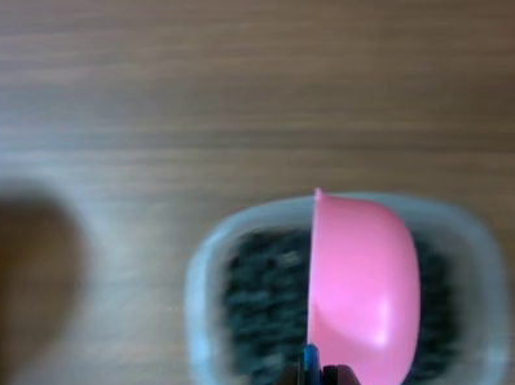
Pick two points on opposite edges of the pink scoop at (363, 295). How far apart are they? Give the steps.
True size ≈ 3.6 cm
Endpoints: (309, 293), (418, 298)
Apparent size = √((418 − 309)² + (298 − 293)²) = 109 px
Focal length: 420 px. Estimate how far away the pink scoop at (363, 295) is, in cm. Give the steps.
Distance from the camera = focal length × true size ÷ apparent size = 420 × 3.6 ÷ 109 = 13.9 cm
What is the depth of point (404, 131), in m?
0.296
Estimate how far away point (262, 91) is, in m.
0.304
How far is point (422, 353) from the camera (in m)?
0.242
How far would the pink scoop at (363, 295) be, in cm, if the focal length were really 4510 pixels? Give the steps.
Distance from the camera = focal length × true size ÷ apparent size = 4510 × 3.6 ÷ 109 = 149.0 cm
